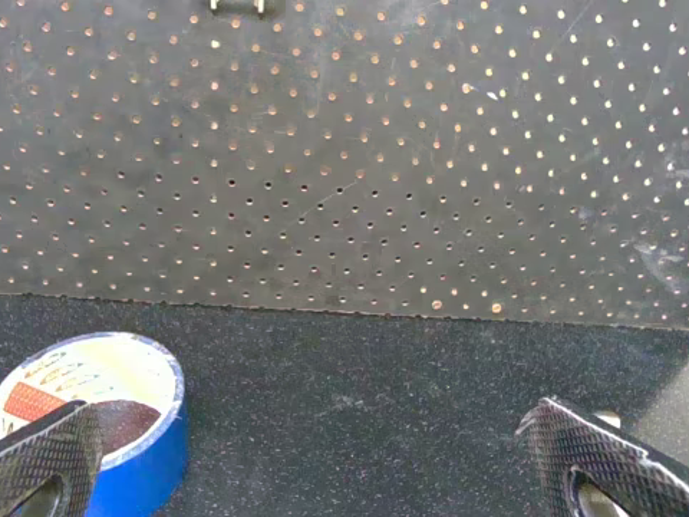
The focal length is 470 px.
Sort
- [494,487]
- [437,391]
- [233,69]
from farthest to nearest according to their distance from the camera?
1. [437,391]
2. [233,69]
3. [494,487]

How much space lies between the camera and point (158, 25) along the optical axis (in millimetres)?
276

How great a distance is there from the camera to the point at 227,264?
0.354 m

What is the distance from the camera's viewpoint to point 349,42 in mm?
286

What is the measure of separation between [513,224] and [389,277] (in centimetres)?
9.8

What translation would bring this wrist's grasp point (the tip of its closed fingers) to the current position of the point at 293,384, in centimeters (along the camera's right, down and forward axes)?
(-2.8, 5.1, 20.9)

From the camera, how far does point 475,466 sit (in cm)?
27.2

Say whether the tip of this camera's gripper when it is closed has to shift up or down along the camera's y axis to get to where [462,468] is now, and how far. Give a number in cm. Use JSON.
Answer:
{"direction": "down", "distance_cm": 8.9}

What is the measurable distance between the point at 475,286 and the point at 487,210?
0.064 metres

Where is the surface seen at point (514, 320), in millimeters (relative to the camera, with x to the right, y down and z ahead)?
(138, 51, 390)

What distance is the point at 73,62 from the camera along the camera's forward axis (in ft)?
0.929

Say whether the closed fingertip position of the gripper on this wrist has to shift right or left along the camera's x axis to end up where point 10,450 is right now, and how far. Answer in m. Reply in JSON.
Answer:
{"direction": "left", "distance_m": 0.048}

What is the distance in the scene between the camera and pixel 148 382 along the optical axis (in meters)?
0.255

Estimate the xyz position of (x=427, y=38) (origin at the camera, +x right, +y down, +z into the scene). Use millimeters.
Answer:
(49, -133, 287)

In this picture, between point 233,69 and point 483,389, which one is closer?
point 233,69

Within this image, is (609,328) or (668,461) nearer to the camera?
(668,461)

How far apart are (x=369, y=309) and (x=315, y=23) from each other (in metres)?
0.209

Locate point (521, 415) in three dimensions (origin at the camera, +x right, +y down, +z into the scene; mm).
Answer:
(115, 102, 310)

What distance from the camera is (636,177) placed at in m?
0.337

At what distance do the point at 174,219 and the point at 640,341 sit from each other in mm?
382

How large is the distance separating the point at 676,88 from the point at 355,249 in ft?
0.756

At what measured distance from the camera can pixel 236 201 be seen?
0.330 metres

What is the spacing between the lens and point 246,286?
14.32 inches

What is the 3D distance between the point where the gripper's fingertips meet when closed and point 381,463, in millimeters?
188

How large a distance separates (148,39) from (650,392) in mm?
414

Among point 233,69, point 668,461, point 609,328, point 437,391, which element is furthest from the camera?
point 609,328

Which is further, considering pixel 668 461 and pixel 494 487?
pixel 494 487
